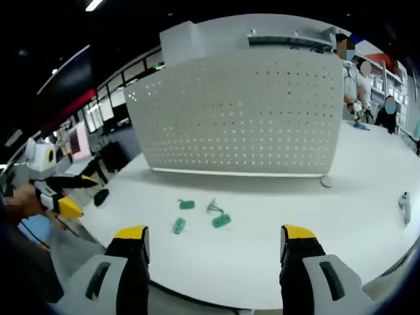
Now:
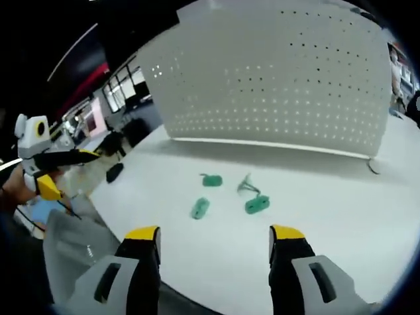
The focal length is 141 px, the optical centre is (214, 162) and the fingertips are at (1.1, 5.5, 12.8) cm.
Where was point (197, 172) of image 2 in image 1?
[175, 198]
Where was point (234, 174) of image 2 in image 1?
[203, 198]
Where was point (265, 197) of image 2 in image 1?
[227, 215]
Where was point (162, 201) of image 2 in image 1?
[147, 222]
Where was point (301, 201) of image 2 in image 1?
[257, 217]
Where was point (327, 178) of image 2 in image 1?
[282, 196]
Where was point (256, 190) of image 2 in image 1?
[221, 210]
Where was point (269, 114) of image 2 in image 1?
[238, 142]
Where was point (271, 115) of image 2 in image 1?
[240, 143]
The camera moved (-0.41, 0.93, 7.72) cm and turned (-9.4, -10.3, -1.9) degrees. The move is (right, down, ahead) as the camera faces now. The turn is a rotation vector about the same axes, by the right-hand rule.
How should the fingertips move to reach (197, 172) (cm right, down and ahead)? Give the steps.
Match in image 1: (175, 198)
Lens distortion: small
Without the rotation = (175, 198) rotated by (9.4, 10.3, 1.9) degrees = (201, 173)
Disparity in x = 201 - 197 = 4 px, too small to triangulate
Depth ~ 35.2 cm
Right of the camera ~ -4.4 cm
Down from the camera ~ 2.5 cm
Offset = (right, down, depth) - fingertips = (-4.4, 2.5, 35.2) - (1.1, 5.5, 12.8) = (-5.5, -3.0, 22.4) cm
If I closed now, would that point be between the fingertips? no
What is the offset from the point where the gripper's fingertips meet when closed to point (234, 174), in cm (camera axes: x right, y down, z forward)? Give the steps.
Match in image 1: (203, 198)
Lens distortion: small
Without the rotation = (203, 198) rotated by (9.4, 10.3, 1.9) degrees = (228, 174)
Disparity in x = 228 - 234 = -6 px, too small to triangulate
Depth ~ 31.2 cm
Right of the camera = (x - centre x) * depth / focal length = (234 - 214) * 31.2 / 141 = 4.4 cm
Down from the camera = (y - centre y) * depth / focal length = (174 - 162) * 31.2 / 141 = 2.7 cm
Offset = (right, down, depth) - fingertips = (4.4, 2.7, 31.2) - (1.1, 5.5, 12.8) = (3.3, -2.8, 18.4) cm
If I closed now, would that point be between the fingertips? no
